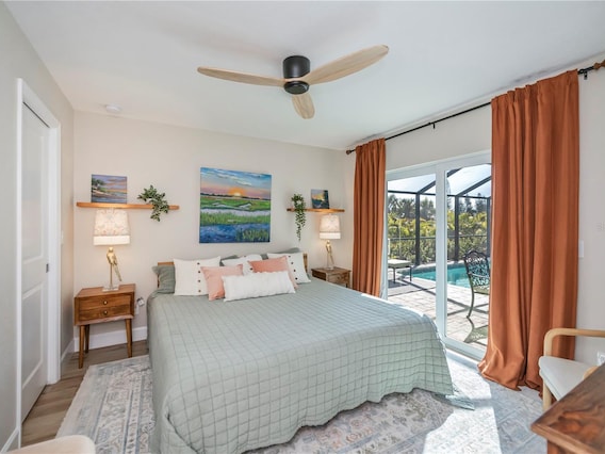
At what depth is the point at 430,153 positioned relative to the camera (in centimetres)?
323

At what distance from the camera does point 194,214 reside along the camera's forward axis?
11.5ft

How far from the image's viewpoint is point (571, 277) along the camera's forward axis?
2133mm

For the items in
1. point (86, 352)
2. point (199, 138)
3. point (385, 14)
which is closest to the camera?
point (385, 14)

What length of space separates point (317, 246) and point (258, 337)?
2.63 m

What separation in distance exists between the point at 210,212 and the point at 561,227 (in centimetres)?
342

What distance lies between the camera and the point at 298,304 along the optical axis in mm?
2631

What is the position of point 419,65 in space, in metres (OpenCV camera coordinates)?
(0.88, -1.22, 2.16)

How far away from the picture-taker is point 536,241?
2.27 meters

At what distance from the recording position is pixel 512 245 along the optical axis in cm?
242

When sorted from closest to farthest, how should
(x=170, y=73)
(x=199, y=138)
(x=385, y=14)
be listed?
1. (x=385, y=14)
2. (x=170, y=73)
3. (x=199, y=138)

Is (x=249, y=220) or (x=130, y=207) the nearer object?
(x=130, y=207)

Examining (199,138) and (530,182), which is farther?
(199,138)

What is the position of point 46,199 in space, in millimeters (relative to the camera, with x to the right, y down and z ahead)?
(-2136, -226, 2274)

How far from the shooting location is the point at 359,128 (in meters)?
3.56

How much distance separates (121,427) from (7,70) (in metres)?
2.26

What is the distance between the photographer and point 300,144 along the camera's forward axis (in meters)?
4.24

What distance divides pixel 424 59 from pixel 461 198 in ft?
5.17

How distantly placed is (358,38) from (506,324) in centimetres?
257

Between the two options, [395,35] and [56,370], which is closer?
[395,35]

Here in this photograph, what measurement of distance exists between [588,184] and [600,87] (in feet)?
2.22

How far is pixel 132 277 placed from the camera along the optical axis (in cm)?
316

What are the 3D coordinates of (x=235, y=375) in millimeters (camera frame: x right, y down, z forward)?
(-362, 801, 1506)
